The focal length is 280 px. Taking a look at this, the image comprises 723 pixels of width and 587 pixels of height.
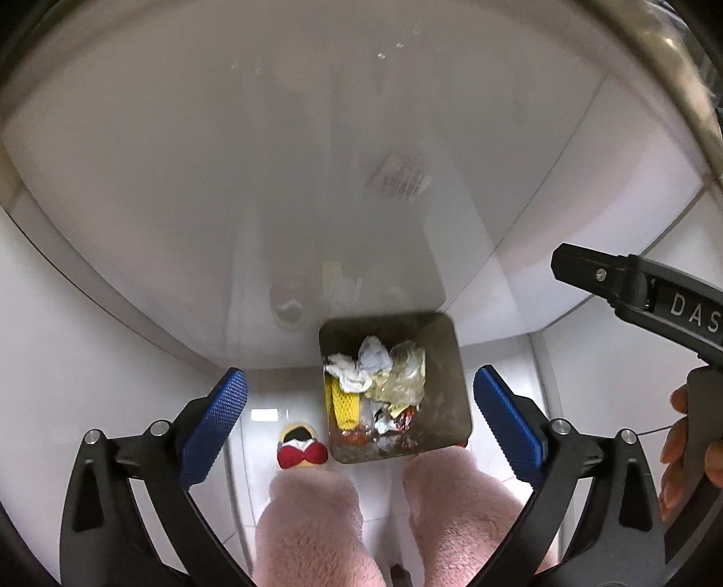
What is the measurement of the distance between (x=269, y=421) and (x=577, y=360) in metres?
0.82

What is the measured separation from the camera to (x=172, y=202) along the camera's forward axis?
0.515 feet

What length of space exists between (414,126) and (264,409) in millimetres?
677

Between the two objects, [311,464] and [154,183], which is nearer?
[154,183]

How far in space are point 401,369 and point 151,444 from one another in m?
0.41

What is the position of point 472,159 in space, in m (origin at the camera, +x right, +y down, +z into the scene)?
(0.078, -0.094, 0.168)

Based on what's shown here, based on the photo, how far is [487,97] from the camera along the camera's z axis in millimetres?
122

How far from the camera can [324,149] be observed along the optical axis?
0.492 ft

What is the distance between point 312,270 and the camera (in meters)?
0.27

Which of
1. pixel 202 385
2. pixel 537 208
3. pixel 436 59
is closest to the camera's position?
pixel 436 59

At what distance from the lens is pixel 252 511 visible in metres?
0.49

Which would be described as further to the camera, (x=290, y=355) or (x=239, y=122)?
(x=290, y=355)

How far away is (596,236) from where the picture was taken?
0.28 metres

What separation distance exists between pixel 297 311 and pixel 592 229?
408 millimetres

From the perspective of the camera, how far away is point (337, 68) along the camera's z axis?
103 mm

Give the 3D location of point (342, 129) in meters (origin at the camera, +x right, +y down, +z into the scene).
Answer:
(-0.011, -0.093, 0.139)

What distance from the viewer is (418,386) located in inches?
16.81
